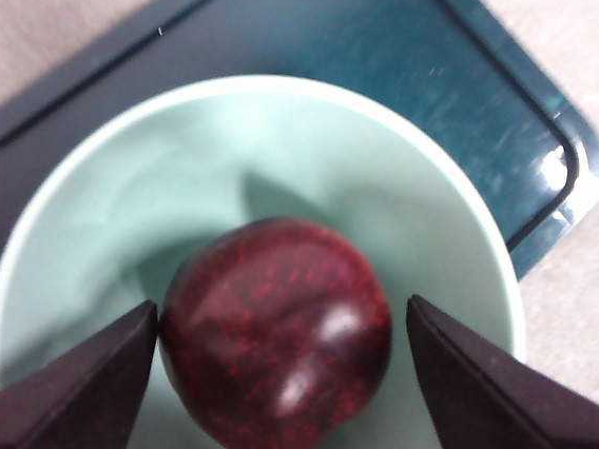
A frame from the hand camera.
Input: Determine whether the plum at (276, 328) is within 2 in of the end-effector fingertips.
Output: yes
